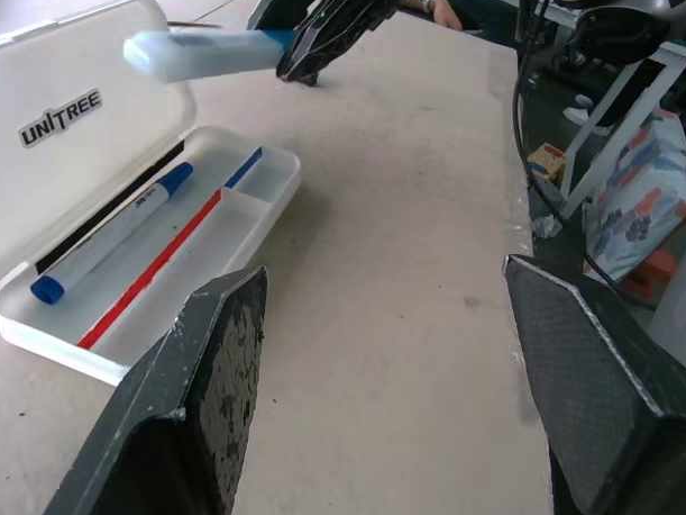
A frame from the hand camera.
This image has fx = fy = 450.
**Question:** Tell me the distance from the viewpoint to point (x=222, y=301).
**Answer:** 7.5 cm

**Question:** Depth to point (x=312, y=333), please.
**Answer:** 23.2 cm

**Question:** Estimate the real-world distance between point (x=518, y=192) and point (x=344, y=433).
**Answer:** 26.5 cm

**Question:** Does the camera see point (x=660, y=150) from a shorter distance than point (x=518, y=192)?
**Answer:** Nope

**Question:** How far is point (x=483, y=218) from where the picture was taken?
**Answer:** 33.9 cm

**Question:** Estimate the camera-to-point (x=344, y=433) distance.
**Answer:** 19.9 cm

